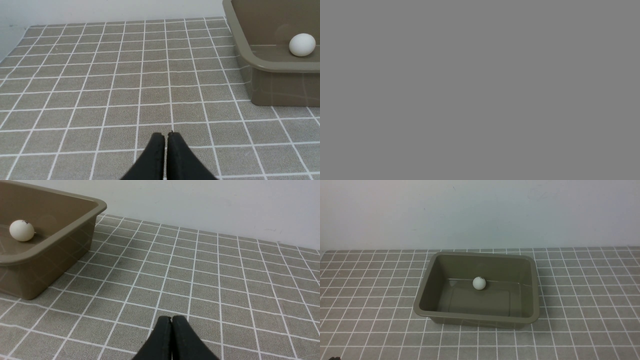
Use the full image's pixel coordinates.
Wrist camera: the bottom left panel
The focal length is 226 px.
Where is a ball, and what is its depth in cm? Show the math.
Location: (21, 230)
Opposite edges: (16, 240), (26, 221)
Apparent span = √((26 − 16)² + (240 − 221)²) = 21 px
Actual span ≈ 3.9 cm
Distance = focal length × actual span ÷ apparent span = 226 × 3.9 ÷ 21 = 42.0 cm
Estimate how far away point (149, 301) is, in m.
0.360
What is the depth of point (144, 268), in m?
0.424
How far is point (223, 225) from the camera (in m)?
0.557
